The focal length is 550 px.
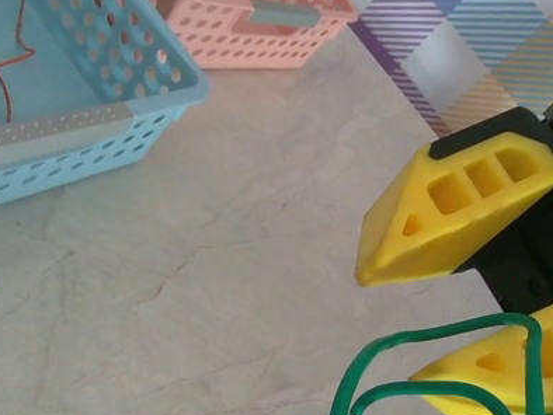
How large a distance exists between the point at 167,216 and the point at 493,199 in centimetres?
26.3

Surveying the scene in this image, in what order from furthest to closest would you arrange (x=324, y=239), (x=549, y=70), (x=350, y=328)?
1. (x=549, y=70)
2. (x=324, y=239)
3. (x=350, y=328)

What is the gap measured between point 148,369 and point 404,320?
225 mm

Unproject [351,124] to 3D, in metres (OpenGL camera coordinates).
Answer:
(0.078, 0.085, -0.568)

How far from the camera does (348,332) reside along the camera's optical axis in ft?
1.322

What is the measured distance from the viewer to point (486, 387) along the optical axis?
0.392 ft

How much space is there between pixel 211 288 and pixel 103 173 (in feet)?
0.329

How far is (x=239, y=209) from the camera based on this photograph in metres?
0.414

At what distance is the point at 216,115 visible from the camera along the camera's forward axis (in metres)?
0.458

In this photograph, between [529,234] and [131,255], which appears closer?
[529,234]

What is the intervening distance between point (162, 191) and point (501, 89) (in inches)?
18.97

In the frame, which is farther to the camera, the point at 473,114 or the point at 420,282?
the point at 473,114

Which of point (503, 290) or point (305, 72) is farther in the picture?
point (305, 72)

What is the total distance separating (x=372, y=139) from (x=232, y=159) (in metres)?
0.194

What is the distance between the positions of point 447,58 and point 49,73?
500 millimetres

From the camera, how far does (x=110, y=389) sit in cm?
28.9

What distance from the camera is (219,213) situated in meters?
0.400

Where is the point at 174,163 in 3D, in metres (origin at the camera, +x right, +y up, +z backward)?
(-0.071, 0.031, -0.404)

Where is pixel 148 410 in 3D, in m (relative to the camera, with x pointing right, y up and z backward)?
(-0.068, -0.108, -0.293)

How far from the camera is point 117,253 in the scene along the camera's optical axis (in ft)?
1.107

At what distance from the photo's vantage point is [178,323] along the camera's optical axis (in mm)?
333

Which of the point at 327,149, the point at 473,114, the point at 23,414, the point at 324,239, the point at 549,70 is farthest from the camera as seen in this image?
the point at 473,114

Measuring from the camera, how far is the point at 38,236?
1.042 feet
